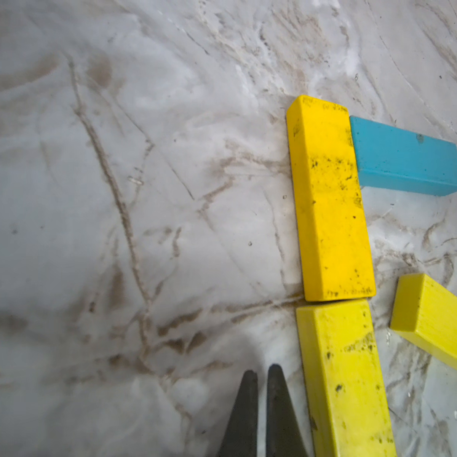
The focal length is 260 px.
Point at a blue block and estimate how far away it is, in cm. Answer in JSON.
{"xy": [408, 160], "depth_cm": 14.3}
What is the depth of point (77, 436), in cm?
7.6
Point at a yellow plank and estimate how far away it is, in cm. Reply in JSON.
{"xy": [433, 319], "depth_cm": 12.5}
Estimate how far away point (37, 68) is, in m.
0.092
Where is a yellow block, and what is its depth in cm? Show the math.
Pixel: (342, 372)
Edges: (306, 387), (382, 377)
Size in the image = √((382 - 306)² + (387 - 377)²) = 77 px
True size ≈ 3.1 cm
Depth = focal length · true size / size in the image = 260 · 3.1 / 77 = 10.5 cm
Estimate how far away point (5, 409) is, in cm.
7.1
